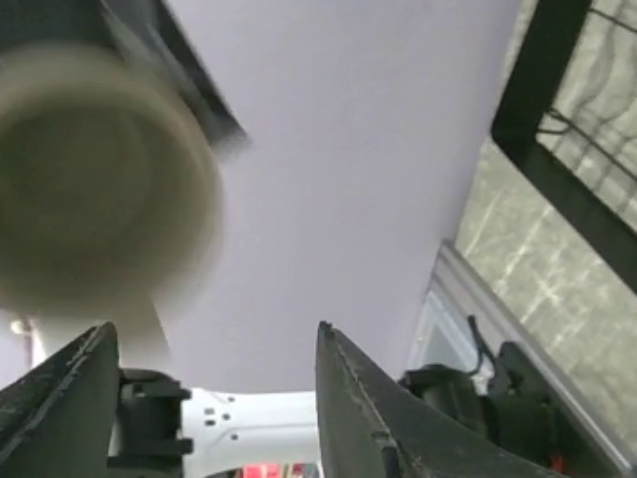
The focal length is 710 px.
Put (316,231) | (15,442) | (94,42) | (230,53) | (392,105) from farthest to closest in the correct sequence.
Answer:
(316,231)
(392,105)
(230,53)
(94,42)
(15,442)

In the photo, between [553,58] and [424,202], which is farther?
[424,202]

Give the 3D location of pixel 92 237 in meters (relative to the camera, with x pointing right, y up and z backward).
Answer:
(-0.057, 0.000, -0.173)

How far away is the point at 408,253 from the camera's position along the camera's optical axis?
0.908 m

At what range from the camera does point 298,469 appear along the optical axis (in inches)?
63.27

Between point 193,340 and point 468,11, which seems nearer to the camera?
point 468,11

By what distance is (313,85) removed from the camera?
783mm

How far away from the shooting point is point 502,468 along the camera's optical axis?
0.076m

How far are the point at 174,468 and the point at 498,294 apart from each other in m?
0.403

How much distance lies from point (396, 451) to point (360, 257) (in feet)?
2.673

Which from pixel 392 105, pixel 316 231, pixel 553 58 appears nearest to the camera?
pixel 553 58

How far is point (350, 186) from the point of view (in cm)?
85.0

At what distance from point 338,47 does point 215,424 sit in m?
0.421

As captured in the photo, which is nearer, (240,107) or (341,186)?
(240,107)

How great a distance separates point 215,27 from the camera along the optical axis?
733mm

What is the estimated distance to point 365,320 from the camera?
942 mm

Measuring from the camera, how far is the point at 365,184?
85.2 cm

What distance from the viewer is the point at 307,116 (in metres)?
0.799

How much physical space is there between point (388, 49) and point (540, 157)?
0.222 metres

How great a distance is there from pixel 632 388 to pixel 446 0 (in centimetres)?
43.0

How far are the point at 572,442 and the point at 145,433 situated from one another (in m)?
0.368

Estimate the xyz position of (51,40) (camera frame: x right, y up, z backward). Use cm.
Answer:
(-9.4, 7.0, -24.3)

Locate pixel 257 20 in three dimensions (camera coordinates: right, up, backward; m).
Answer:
(-0.065, 0.228, -0.739)
